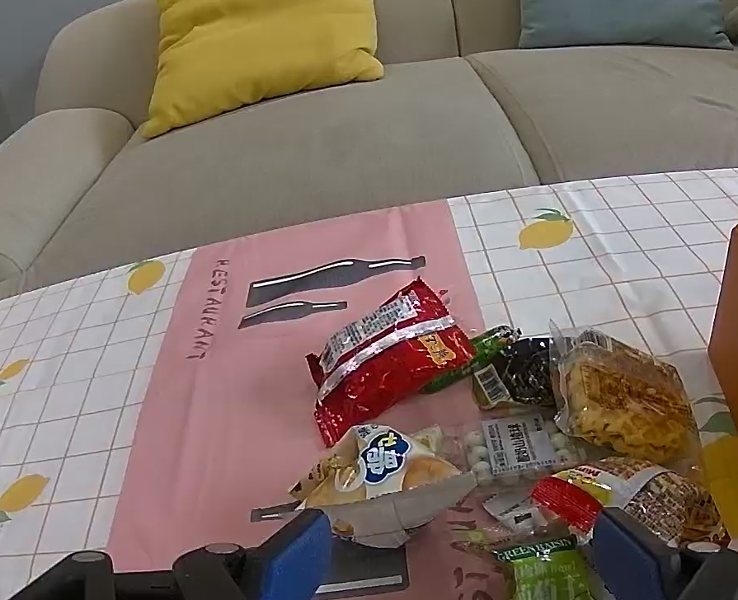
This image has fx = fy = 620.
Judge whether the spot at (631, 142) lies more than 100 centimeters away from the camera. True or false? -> False
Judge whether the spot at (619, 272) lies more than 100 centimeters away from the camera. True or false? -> False
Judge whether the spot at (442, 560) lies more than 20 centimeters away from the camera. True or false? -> True
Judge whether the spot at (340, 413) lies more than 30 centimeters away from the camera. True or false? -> True
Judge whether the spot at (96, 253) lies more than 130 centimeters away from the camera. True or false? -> False
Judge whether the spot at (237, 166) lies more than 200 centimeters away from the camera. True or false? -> False
